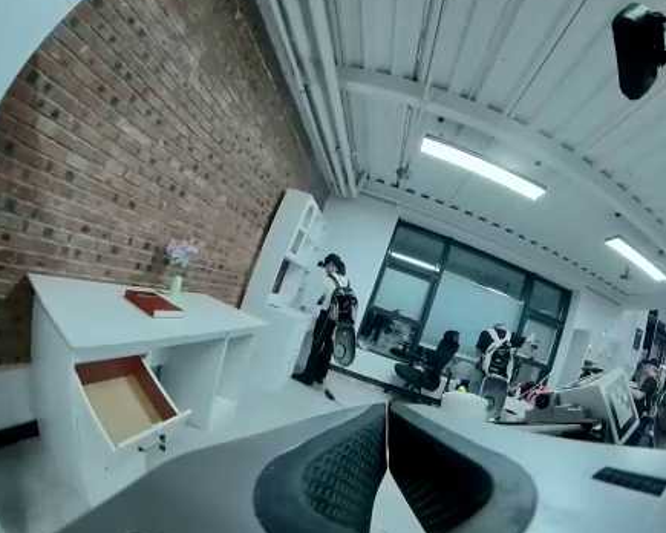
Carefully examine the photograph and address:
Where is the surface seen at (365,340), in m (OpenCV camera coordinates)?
(0.496, 1.202, 3.589)

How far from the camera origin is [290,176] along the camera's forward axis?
8.458ft

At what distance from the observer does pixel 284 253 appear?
93.05 inches

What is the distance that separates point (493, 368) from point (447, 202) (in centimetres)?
256.6

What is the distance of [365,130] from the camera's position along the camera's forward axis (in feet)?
8.64

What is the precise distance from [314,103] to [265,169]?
29.44 inches

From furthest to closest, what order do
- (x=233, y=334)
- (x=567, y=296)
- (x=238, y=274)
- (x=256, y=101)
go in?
(x=567, y=296), (x=238, y=274), (x=256, y=101), (x=233, y=334)

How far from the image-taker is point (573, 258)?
8.815ft

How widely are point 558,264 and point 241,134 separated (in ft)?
15.94

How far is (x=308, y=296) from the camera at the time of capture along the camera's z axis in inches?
128.91

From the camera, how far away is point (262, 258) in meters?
2.39

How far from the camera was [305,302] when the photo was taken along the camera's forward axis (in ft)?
10.65

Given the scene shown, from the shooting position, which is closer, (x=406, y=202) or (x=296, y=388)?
(x=296, y=388)

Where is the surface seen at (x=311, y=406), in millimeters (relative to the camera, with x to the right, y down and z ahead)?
(-264, 1395, 2112)

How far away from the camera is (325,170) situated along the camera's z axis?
328.9 cm

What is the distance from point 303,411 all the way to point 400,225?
10.322 feet

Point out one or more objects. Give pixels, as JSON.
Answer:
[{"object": "drawer", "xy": [124, 403]}]

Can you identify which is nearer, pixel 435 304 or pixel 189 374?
pixel 189 374
